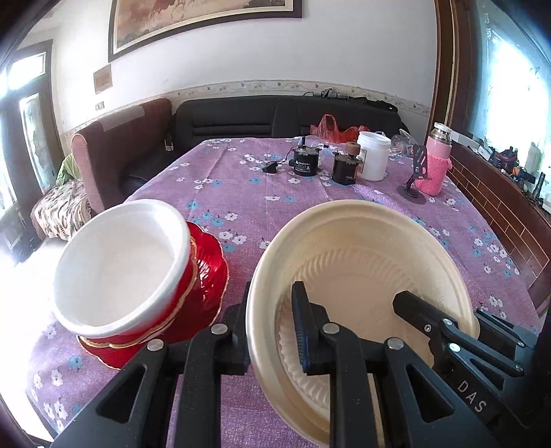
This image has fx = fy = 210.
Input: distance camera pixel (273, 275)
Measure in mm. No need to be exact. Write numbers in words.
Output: ninety-seven millimetres
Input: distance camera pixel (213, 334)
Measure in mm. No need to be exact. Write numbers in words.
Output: seventy-three millimetres
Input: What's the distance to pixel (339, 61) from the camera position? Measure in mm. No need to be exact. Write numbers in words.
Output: one thousand two hundred nineteen millimetres
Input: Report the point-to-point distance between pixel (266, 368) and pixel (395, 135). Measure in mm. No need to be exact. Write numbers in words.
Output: one thousand four hundred eighteen millimetres
